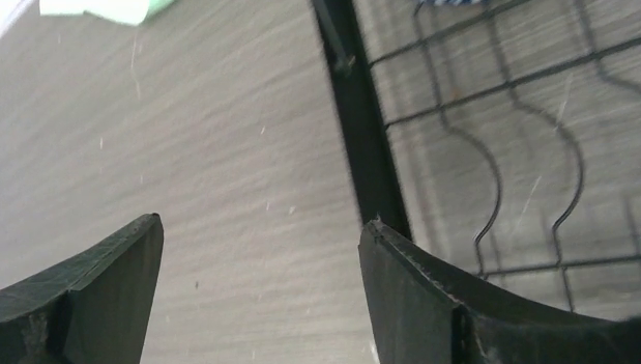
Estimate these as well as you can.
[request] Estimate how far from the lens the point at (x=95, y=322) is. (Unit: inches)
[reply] 3.5 inches.
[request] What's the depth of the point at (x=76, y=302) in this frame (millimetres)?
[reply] 80 millimetres.
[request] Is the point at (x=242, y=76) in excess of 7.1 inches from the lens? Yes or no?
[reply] Yes.
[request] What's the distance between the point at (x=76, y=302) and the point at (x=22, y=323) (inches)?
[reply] 0.7 inches.
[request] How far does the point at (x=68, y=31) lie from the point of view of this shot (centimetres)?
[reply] 46.7 centimetres.
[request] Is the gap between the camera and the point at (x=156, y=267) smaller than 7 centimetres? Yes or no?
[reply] No.
